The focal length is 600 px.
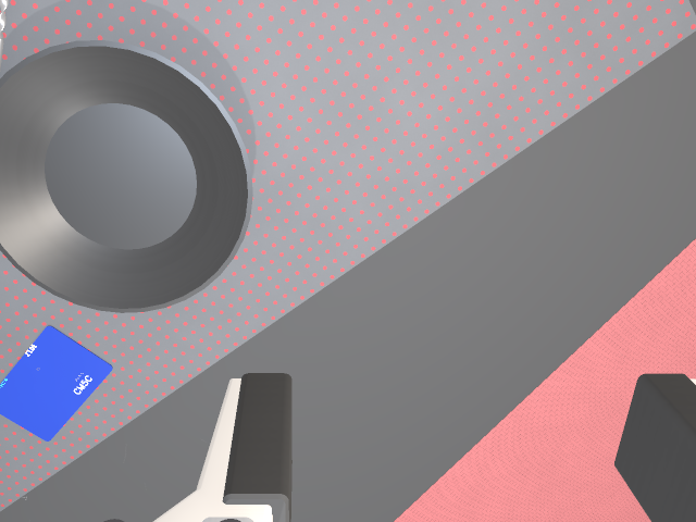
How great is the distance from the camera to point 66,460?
447 mm

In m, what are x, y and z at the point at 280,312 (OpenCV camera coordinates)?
(-0.047, 0.036, 0.415)

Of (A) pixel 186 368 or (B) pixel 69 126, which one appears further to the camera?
(A) pixel 186 368

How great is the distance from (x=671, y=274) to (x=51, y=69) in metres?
1.401

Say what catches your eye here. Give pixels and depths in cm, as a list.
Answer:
- card (49, 384): 41.9 cm
- plate (110, 176): 36.4 cm

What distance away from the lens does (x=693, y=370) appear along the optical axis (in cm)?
151.0

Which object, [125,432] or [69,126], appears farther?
[125,432]

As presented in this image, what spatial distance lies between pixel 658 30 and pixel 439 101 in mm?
132

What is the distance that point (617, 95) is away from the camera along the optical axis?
38.0cm

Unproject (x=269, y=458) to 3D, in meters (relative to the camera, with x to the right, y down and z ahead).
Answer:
(-0.012, 0.030, 0.091)

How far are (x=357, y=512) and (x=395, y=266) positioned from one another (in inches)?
8.58

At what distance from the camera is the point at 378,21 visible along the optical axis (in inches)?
13.74

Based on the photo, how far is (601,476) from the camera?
1.617 meters

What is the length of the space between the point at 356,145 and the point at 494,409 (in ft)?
0.753

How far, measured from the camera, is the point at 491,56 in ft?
1.190

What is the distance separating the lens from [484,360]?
44.6cm

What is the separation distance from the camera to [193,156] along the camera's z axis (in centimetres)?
36.3
